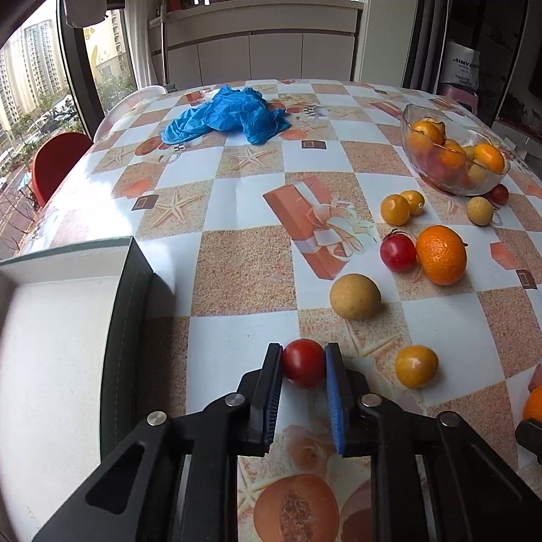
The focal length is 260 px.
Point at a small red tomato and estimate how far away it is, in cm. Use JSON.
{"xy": [304, 363], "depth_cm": 11.0}
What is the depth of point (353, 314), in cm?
12.8
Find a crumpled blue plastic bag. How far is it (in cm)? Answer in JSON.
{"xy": [229, 115], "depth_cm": 23.0}
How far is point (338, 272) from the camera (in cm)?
15.7
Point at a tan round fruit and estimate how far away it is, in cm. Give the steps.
Position in the image: (355, 296)
Endpoints: (329, 297), (381, 297)
Size in pixels = 381 − 329 = 52 px
Physical size ≈ 2.7 cm
Distance from the camera = focal length × physical size ÷ size in pixels = 260 × 2.7 ÷ 52 = 13.5 cm
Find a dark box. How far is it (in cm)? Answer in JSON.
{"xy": [133, 292], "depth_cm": 12.0}
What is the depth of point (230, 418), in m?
0.069
